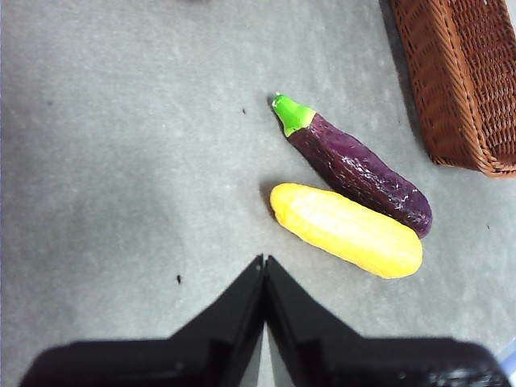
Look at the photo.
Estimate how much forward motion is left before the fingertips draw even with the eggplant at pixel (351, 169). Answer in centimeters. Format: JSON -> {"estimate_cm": 14.2}
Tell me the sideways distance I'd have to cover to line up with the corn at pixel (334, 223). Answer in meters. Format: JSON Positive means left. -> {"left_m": -0.046}
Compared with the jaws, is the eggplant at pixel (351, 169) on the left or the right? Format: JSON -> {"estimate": "right"}
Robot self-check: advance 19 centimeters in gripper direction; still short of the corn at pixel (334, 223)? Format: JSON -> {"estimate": false}
